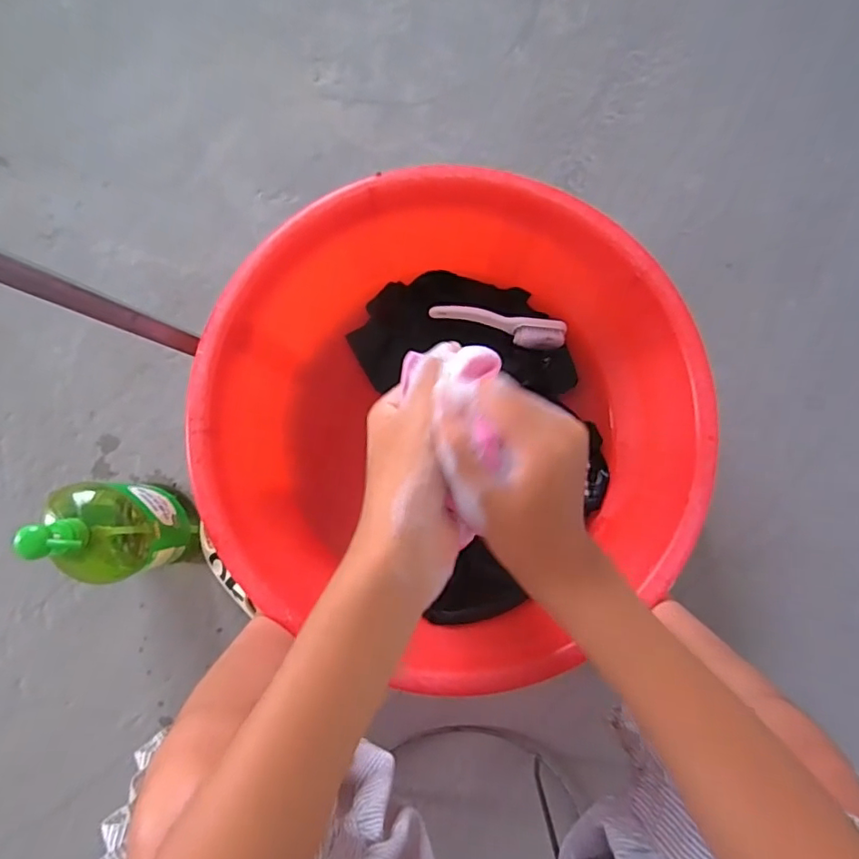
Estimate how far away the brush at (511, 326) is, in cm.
74.4
